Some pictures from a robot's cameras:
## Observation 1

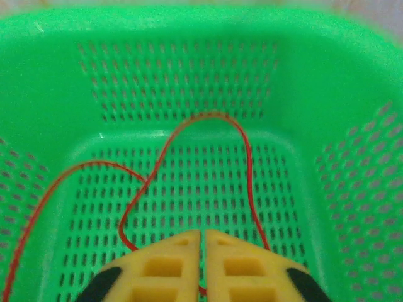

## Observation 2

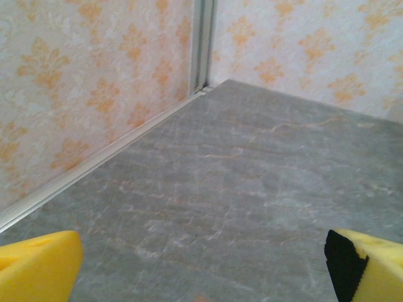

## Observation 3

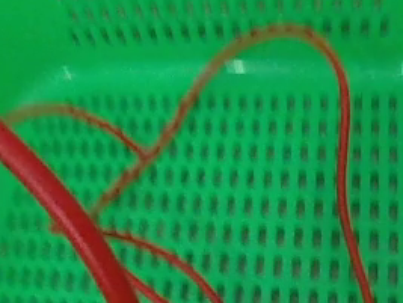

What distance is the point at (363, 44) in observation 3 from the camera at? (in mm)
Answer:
236
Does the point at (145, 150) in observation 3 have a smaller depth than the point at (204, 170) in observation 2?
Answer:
yes
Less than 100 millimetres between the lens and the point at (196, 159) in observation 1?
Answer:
no
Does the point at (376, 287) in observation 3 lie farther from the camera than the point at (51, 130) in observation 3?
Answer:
no
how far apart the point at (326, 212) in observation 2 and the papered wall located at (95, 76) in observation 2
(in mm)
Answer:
323
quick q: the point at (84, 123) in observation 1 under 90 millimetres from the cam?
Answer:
no
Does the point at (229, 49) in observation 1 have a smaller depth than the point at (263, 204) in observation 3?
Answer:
yes
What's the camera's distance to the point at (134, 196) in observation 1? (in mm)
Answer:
184
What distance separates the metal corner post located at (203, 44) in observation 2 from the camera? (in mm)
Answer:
507
